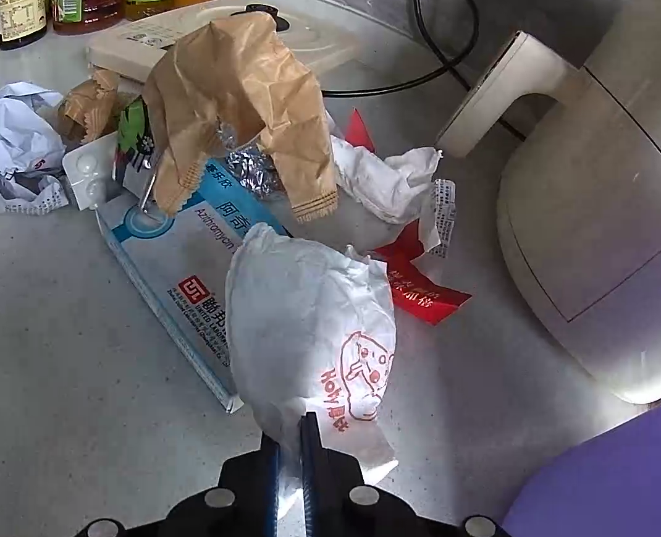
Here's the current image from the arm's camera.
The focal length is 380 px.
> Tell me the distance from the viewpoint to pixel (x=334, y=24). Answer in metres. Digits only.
0.352
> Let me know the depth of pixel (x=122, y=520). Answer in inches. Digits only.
3.8
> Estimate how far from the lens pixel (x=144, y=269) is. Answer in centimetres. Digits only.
13.2
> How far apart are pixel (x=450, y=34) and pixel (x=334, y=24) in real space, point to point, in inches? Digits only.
4.8
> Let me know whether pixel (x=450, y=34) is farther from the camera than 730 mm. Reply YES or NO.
NO
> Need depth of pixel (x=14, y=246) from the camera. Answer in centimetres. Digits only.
13.9
